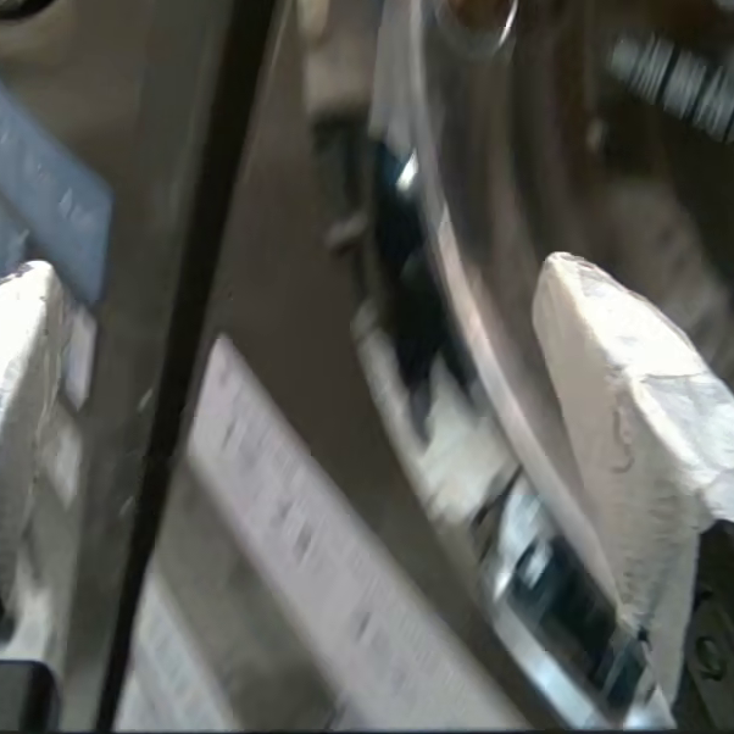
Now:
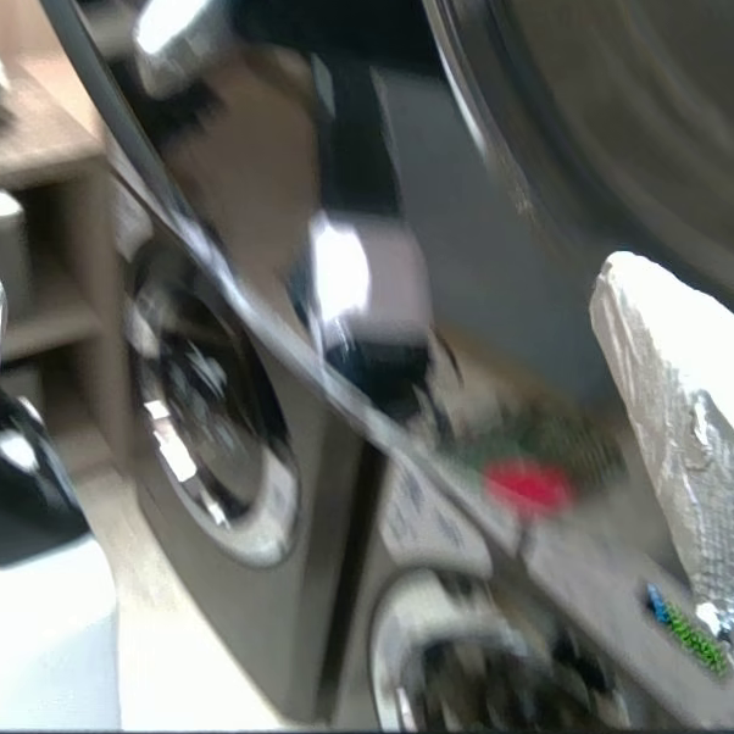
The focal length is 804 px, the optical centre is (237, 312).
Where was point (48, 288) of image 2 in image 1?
out of view
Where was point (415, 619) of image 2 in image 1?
out of view
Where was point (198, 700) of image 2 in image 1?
out of view
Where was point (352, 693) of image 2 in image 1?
out of view
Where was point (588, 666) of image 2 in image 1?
out of view
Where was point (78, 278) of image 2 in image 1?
out of view
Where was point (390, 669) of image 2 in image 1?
out of view
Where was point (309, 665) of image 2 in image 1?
out of view
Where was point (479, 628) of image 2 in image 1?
out of view
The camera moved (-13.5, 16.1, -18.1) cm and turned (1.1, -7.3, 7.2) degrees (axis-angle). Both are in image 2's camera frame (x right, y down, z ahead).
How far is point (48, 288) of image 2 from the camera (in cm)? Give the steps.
In image 1: out of view, so can't triangulate
Depth ≈ 173.9 cm
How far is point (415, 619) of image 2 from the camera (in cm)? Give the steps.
In image 1: out of view, so can't triangulate
Depth ≈ 94.4 cm
